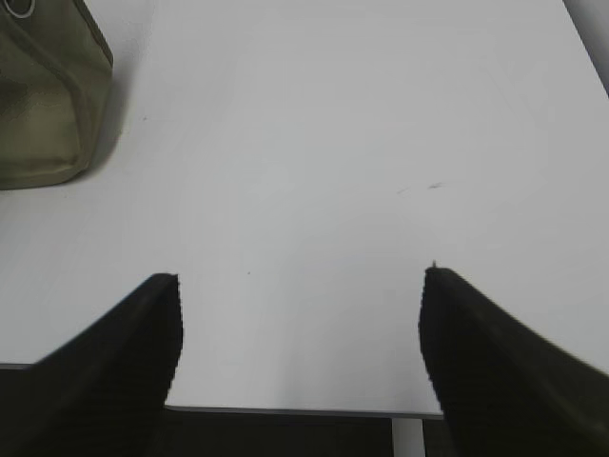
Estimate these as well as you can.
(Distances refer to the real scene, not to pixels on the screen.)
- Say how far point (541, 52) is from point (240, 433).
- 43 cm or so.
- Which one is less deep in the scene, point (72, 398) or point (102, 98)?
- Point (72, 398) is closer.
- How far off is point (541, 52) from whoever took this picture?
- Point (541, 52) sits about 46 cm away.
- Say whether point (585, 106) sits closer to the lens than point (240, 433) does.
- No.
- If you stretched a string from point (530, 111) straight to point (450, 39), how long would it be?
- 12 cm or so.
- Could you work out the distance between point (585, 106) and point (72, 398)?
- It comes to 46 cm.
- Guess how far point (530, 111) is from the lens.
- 42 cm or so.
